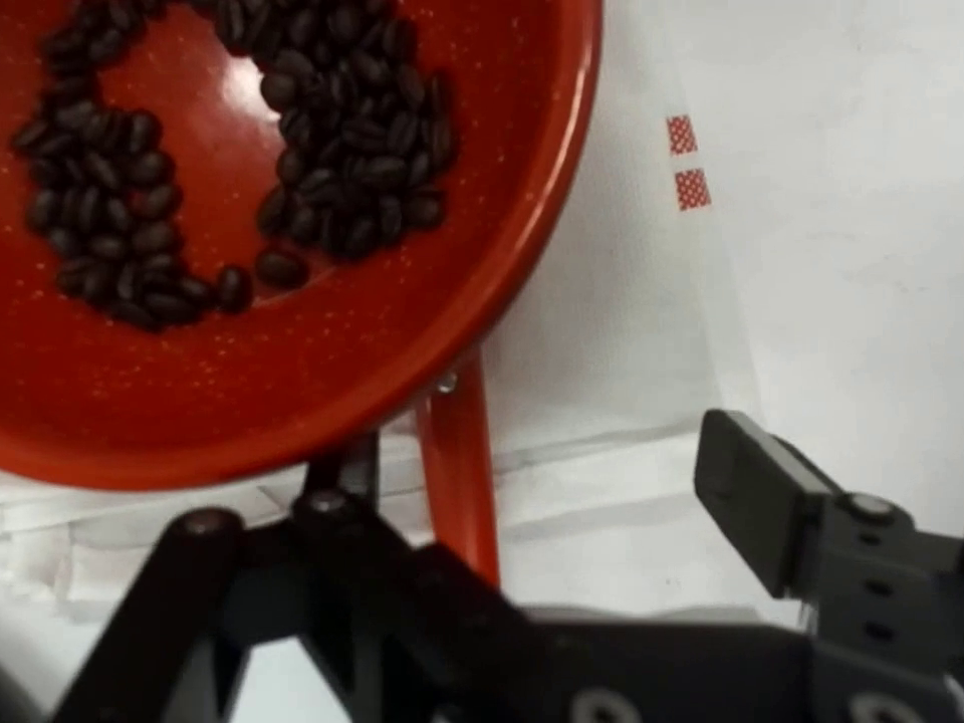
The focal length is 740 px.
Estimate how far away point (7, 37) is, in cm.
18.7
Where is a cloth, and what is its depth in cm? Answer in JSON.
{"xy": [601, 341], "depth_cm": 19.0}
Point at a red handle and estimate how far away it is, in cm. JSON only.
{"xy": [460, 462], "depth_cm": 17.6}
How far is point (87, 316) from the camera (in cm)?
18.5
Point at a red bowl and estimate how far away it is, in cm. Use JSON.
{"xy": [9, 393], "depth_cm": 15.7}
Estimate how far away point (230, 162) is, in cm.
19.4
